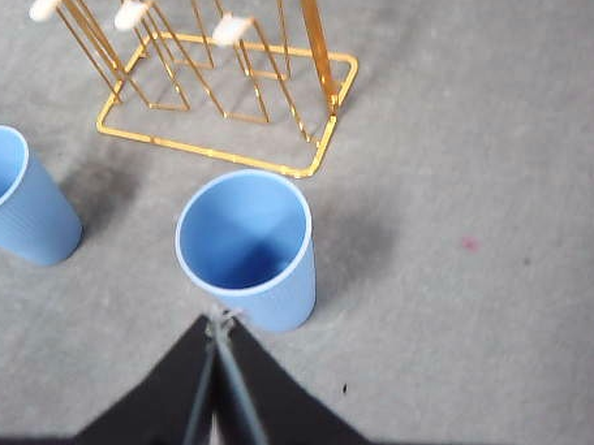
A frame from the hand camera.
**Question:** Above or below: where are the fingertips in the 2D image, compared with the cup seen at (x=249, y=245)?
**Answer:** below

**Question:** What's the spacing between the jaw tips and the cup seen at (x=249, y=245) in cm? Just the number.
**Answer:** 28.2

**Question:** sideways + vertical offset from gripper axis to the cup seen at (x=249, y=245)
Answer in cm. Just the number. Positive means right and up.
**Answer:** [2.0, -9.8]

